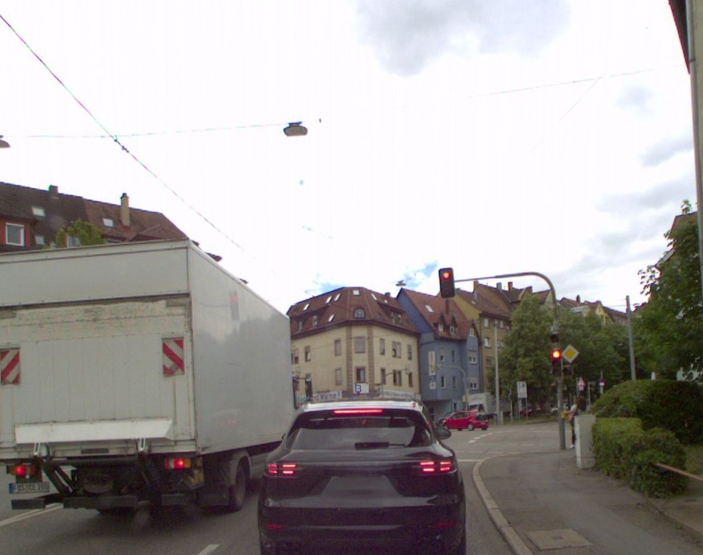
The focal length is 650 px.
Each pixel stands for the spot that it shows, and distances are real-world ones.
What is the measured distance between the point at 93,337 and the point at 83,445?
4.09 ft

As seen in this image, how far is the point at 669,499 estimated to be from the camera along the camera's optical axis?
7802 millimetres

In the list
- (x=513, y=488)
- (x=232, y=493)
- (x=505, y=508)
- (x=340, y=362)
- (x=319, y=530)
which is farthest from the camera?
(x=340, y=362)

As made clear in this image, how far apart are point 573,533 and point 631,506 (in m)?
1.81

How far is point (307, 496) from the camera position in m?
5.48

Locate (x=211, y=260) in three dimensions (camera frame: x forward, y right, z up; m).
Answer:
(8.68, -1.85, 0.17)

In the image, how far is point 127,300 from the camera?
7.58 m

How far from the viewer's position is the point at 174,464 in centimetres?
777

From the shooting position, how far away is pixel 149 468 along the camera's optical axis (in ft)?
25.6

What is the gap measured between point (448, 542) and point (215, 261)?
16.7ft

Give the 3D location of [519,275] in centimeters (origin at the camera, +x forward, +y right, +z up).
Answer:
(2138, 539, -5)

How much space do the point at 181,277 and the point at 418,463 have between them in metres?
3.69

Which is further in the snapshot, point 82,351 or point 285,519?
point 82,351

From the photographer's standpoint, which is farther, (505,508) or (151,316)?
(505,508)

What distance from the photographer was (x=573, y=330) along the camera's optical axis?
67.7 meters

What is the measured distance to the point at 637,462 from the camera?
8.54 m

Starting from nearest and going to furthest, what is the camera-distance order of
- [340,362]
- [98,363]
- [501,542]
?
[501,542] < [98,363] < [340,362]

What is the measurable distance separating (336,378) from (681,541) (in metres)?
64.9

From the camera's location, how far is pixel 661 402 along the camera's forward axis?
51.6 ft

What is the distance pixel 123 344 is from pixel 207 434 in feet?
4.71

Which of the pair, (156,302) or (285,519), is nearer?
(285,519)

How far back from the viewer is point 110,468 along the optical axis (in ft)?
27.4

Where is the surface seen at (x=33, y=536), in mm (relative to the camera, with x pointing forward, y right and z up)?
(7549, -3990, -3168)
